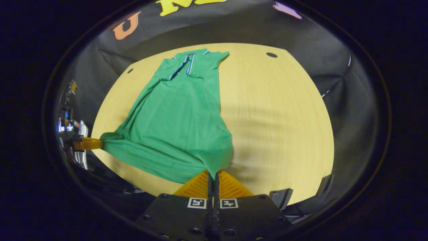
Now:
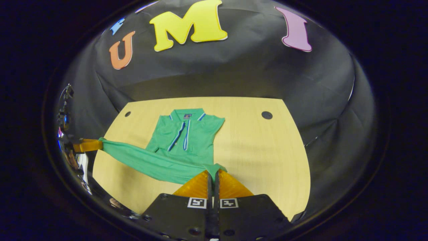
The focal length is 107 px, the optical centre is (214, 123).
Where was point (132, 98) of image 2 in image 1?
[134, 59]
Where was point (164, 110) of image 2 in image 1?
[168, 56]
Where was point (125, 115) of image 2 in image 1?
[127, 73]
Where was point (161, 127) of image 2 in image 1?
[164, 66]
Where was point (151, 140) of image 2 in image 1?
[152, 77]
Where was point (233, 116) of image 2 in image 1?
[238, 56]
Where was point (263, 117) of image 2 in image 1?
[269, 56]
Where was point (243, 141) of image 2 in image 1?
[250, 69]
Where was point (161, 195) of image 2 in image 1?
on the gripper
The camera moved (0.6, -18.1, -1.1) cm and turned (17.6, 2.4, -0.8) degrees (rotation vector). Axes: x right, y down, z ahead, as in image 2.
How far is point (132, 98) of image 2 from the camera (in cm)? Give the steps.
Same point in image 1: (134, 59)
Lens distortion: too large to triangulate
Depth ~ 62.5 cm
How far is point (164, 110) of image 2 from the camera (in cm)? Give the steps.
Same point in image 1: (168, 56)
Lens distortion: too large to triangulate
Depth ~ 54.4 cm
